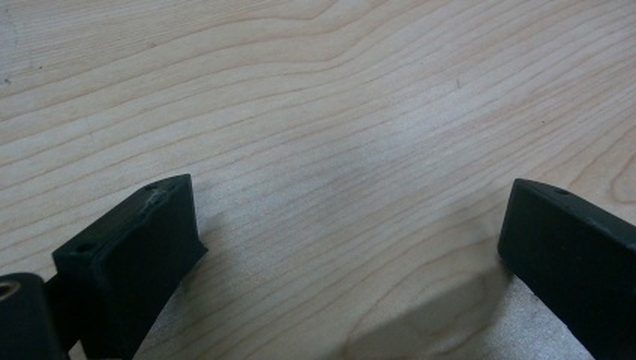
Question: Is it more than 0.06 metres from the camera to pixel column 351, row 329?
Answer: Yes

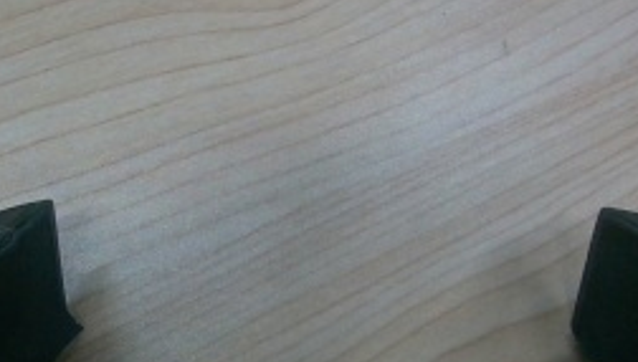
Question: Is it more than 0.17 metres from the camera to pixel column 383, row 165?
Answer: No

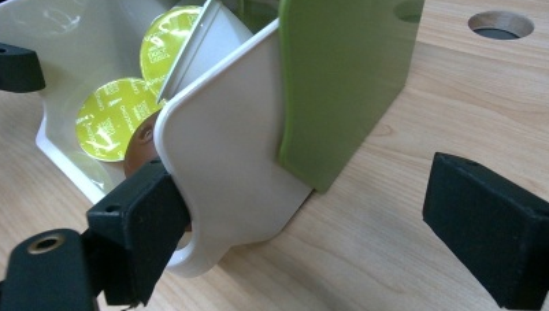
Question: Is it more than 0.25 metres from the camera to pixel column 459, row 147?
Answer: No

